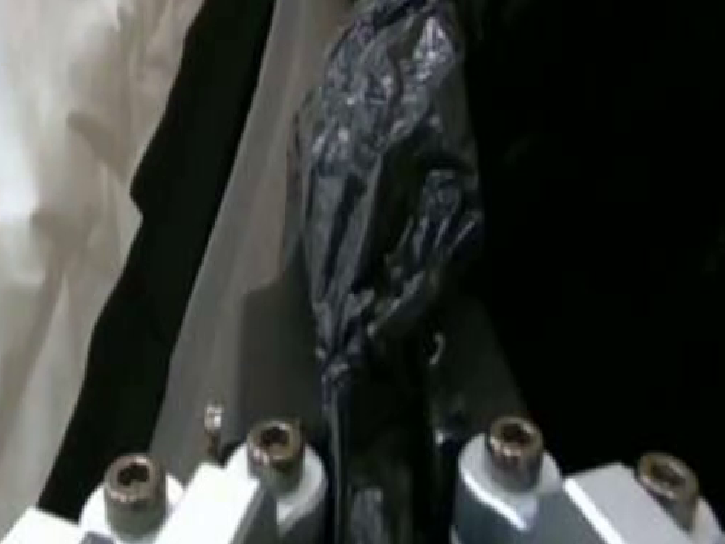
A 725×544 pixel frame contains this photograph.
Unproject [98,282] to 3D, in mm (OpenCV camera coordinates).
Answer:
(-175, 5, 451)

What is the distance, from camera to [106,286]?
0.458 m

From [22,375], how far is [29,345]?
0.045 feet

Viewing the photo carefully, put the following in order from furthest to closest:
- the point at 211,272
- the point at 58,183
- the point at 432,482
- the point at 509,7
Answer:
the point at 211,272
the point at 58,183
the point at 509,7
the point at 432,482

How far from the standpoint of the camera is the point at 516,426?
0.322 feet

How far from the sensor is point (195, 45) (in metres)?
0.712

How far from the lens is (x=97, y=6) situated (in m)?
0.486

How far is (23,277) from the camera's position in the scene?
0.379 metres

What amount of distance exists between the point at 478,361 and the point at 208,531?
4.8cm

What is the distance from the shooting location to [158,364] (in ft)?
1.874

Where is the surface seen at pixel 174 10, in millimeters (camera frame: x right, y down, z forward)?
(-167, -174, 610)

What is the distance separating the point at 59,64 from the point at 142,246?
16.8 cm

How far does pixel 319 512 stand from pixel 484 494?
0.021 meters

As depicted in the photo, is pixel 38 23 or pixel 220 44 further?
pixel 220 44

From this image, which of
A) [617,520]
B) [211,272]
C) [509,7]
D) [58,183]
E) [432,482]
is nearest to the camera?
[617,520]

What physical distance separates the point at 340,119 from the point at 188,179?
56.3 centimetres

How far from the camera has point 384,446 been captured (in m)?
0.105

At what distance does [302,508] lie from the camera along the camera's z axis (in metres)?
0.091

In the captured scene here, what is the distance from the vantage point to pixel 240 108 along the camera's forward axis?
0.779m

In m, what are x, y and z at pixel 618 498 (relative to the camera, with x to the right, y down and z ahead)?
(0.029, 0.020, 0.084)

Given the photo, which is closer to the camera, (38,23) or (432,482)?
(432,482)

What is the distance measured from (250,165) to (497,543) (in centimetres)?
67.4

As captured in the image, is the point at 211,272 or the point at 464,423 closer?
the point at 464,423
